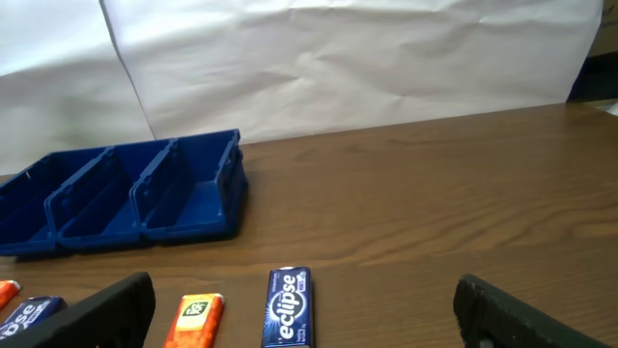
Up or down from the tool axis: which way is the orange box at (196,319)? down
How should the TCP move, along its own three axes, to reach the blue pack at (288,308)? 1.8 centimetres left, 14.8 centimetres down and 10.7 centimetres forward
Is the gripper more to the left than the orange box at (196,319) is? no
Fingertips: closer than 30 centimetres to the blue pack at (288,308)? yes
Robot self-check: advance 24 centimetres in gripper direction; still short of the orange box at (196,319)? no
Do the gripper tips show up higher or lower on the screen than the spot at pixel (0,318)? higher
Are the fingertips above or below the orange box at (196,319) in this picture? above
